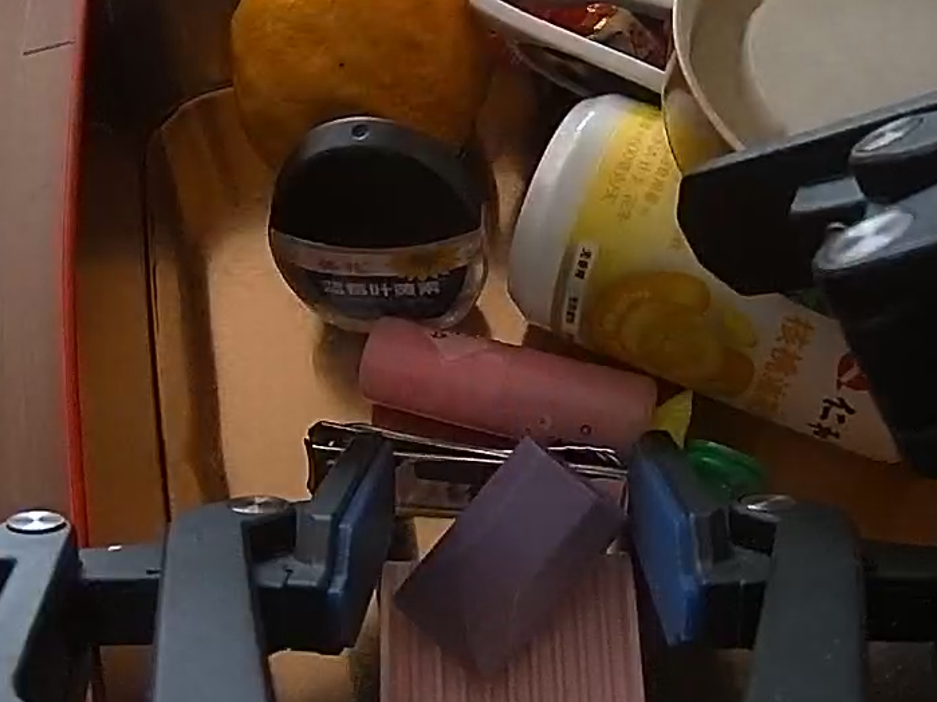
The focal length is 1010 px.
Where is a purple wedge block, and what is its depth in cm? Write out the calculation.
Position in the image: (510, 566)
Edge pixels: (458, 518), (566, 607)
Span in pixels = sqrt((566 - 458)**2 + (607 - 518)**2) = 140 px
Actual span ~ 2.3 cm
Depth = focal length * actual span / span in pixels = 1010 * 2.3 / 140 = 16.6 cm
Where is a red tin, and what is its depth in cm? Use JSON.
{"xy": [94, 184], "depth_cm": 16.4}
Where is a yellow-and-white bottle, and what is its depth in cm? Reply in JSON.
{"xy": [657, 264], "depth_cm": 15.9}
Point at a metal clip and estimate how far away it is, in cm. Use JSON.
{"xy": [443, 465], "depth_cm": 16.8}
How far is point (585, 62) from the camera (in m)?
0.179
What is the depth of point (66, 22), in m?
1.341
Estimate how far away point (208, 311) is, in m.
0.201
